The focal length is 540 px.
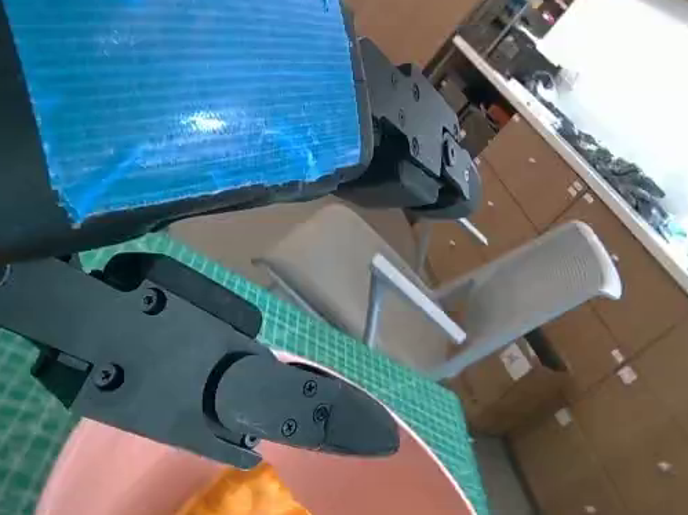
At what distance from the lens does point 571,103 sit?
286.4 cm

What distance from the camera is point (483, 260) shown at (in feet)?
7.894

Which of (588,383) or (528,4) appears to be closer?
(588,383)

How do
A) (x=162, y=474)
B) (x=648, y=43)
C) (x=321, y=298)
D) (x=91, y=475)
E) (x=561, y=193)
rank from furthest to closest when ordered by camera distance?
(x=648, y=43), (x=561, y=193), (x=321, y=298), (x=162, y=474), (x=91, y=475)

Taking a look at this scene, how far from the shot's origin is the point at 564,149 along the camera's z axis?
2297mm

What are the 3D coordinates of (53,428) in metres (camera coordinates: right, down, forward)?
(-0.139, 0.082, 0.261)

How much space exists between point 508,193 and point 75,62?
253.9cm

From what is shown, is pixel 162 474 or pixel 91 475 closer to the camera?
pixel 91 475

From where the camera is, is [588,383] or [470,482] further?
[588,383]

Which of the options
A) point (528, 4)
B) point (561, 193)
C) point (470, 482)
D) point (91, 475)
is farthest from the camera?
point (528, 4)

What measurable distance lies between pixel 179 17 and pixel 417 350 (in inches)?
40.84

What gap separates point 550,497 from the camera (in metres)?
1.770

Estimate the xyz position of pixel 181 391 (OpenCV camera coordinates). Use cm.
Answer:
(-2.5, 2.1, 8.5)

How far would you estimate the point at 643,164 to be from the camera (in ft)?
7.796

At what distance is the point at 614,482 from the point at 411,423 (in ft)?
4.989

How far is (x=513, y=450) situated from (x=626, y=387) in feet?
1.560

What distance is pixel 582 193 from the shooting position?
2.138 m

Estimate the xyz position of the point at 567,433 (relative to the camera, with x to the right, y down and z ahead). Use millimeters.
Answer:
(764, 602, 1800)

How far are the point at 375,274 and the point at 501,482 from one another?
1.286 meters

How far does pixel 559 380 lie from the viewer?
1817mm

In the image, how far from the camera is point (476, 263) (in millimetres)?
2433

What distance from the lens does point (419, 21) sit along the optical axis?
367.4cm

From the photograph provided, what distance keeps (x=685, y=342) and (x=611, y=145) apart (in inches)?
49.39
